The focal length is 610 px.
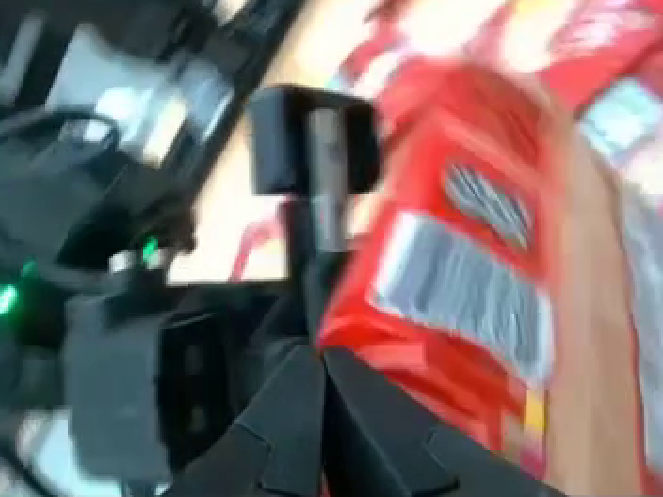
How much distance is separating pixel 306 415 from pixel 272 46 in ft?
1.787

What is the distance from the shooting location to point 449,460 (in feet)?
0.212

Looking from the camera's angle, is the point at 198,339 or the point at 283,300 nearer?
the point at 198,339

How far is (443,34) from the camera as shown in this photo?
1.371ft

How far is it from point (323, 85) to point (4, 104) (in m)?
0.281

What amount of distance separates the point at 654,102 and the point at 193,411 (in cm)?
24.4

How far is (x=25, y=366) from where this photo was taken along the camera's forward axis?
200 mm

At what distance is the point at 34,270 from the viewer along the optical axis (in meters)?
0.219

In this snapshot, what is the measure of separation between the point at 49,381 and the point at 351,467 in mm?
163

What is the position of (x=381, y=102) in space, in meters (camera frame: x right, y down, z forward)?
(0.034, -0.102, 0.438)

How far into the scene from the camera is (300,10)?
56.2 centimetres

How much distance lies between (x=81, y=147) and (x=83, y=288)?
0.306ft

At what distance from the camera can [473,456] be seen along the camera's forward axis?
0.065 m

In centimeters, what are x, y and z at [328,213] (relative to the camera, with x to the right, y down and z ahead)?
(-0.1, -1.1, 19.7)

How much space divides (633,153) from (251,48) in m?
0.381

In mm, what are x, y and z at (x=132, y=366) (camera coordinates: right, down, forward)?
(-55, 33, 163)

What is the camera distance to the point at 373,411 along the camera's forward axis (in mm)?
77

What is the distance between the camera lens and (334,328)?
0.112 meters

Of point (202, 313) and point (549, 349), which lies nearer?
point (549, 349)

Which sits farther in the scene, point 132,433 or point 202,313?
point 202,313

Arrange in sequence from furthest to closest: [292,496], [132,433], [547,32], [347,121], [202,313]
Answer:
[547,32]
[347,121]
[202,313]
[132,433]
[292,496]

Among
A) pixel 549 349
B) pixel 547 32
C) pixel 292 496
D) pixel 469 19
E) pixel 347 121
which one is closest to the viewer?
pixel 292 496

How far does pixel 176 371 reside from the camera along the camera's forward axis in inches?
6.60
